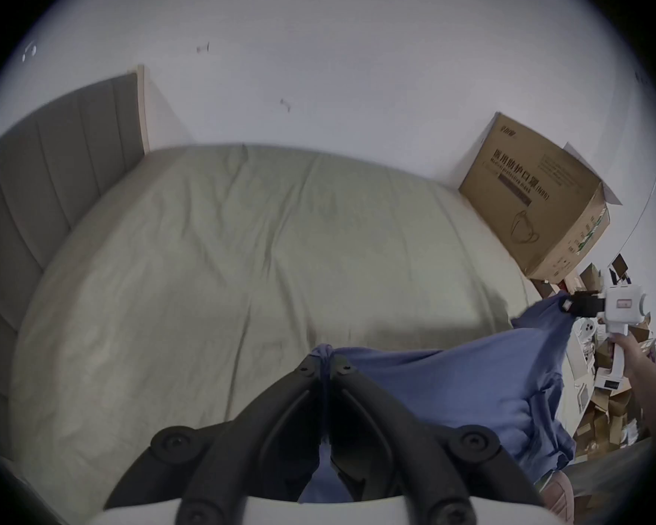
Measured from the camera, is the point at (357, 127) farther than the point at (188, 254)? Yep
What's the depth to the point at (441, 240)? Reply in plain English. Depth: 538 millimeters.
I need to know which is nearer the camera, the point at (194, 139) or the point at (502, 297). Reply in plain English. Should be the point at (502, 297).
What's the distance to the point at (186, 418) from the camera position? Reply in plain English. Approximately 168 millimeters.
